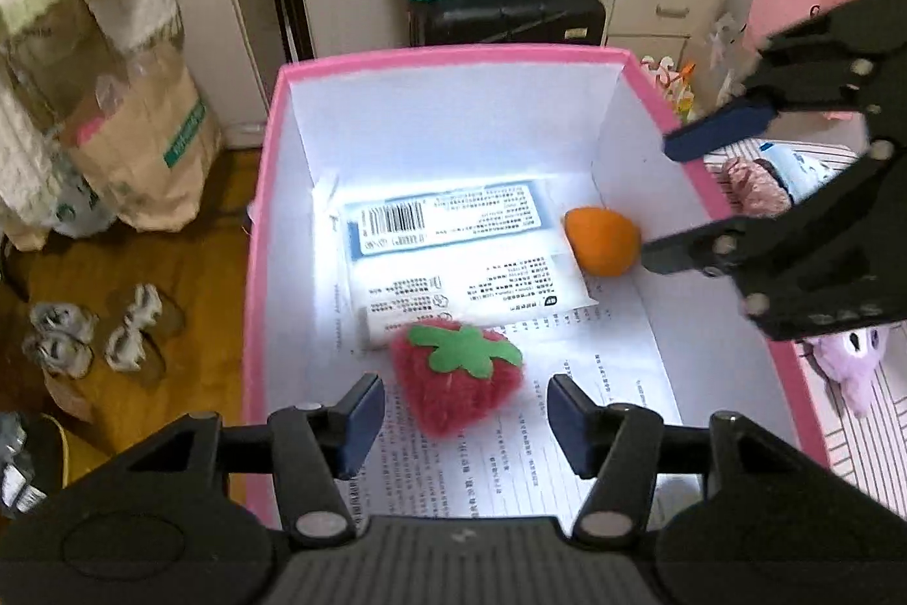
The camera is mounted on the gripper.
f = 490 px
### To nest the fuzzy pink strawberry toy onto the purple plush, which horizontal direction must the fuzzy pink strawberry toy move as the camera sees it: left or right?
right

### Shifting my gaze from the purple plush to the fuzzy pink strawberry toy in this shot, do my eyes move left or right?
left

